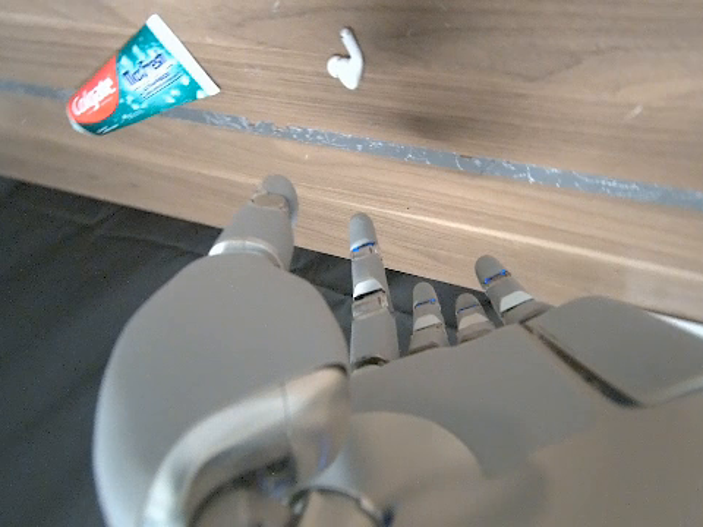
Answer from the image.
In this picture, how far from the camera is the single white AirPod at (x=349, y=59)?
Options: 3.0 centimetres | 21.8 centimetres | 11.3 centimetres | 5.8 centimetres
21.8 centimetres
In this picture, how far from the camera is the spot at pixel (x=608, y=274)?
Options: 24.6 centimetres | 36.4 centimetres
36.4 centimetres
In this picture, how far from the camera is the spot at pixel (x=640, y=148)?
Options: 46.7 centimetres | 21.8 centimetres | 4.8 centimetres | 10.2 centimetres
21.8 centimetres
